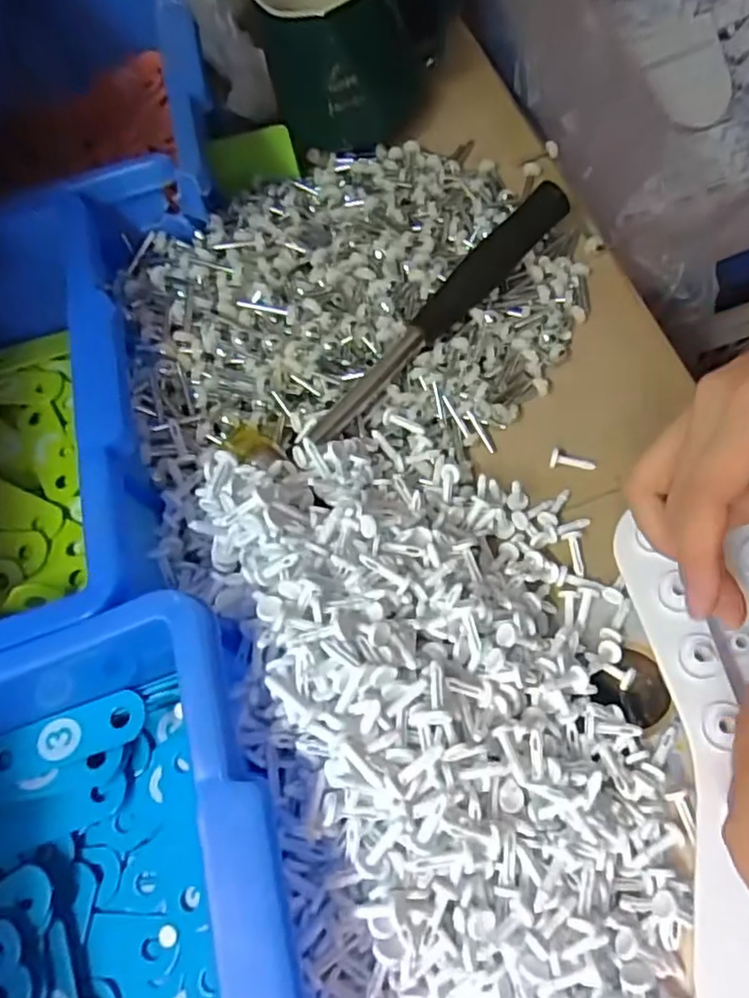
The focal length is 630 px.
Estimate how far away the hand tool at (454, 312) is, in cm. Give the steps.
Edges: (564, 191), (311, 443)
Actual size across the view ≈ 19.8 cm
Apparent size = √((564 - 311)² + (443 - 191)²) = 357 px
Distance = focal length × actual size / apparent size = 630 × 19.8 / 357 = 34.9 cm
